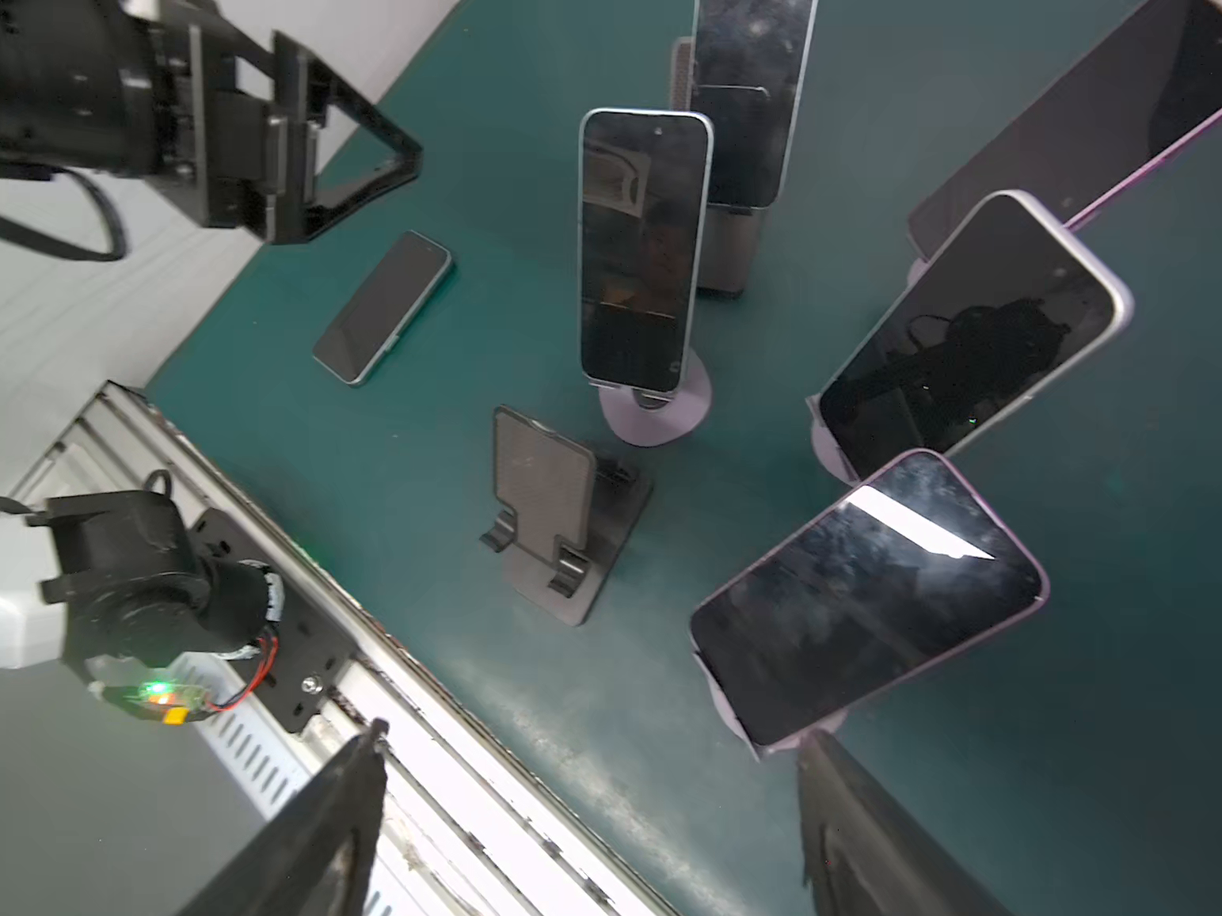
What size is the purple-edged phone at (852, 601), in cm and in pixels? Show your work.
Physical size: about 14.3 cm
Edge pixels: (716, 683), (996, 515)
Size in the image = sqrt((996 - 716)^2 + (683 - 515)^2) = 327 px
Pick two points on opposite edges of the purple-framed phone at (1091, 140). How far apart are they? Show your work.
Physical size: about 7.0 cm
Edge pixels: (1050, 86), (1126, 186)
Size in the image = sqrt((1126 - 1050)^2 + (186 - 86)^2) = 126 px
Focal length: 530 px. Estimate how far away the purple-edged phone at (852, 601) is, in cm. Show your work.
Distance = focal length * physical size / size in the image = 530 * 14.3 / 327 = 23.2 cm
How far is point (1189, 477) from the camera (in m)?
0.311
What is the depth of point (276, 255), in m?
0.564
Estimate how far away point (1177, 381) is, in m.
0.330
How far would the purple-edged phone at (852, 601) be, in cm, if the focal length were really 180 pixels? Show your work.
Distance = focal length * physical size / size in the image = 180 * 14.3 / 327 = 7.9 cm
